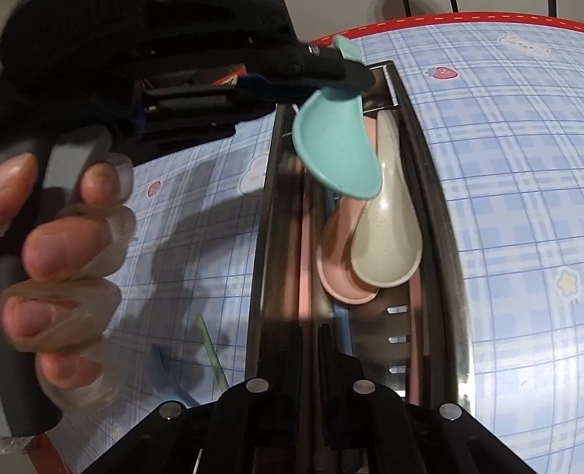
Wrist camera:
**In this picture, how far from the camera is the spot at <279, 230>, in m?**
0.159 m

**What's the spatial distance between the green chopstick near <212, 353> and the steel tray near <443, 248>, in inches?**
6.2 in

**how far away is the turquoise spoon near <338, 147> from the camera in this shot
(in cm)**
10.1 cm

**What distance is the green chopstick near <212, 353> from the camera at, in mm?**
177 mm

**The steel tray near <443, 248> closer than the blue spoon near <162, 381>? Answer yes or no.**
yes

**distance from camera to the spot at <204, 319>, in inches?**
7.7 in

